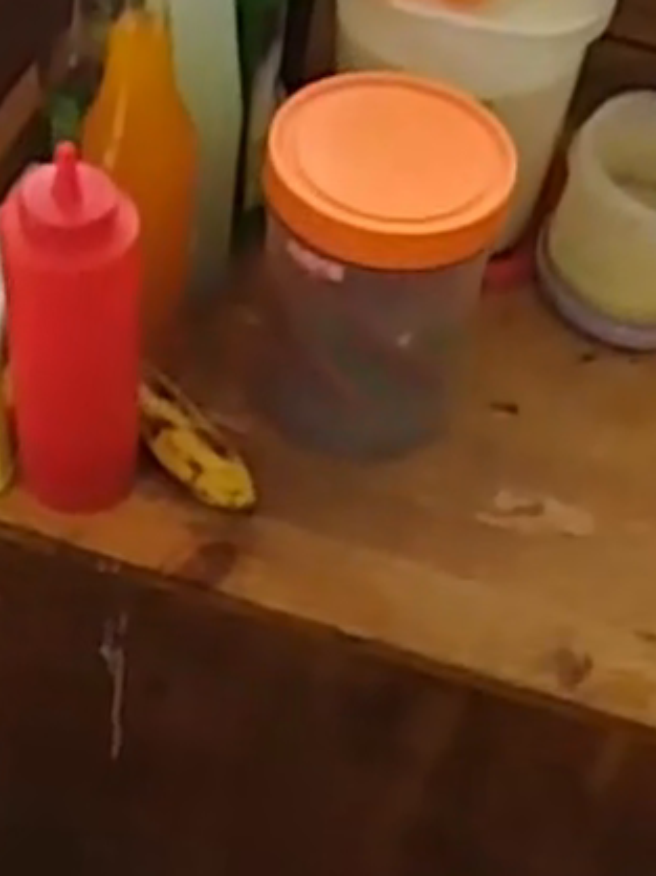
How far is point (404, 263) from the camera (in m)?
0.799
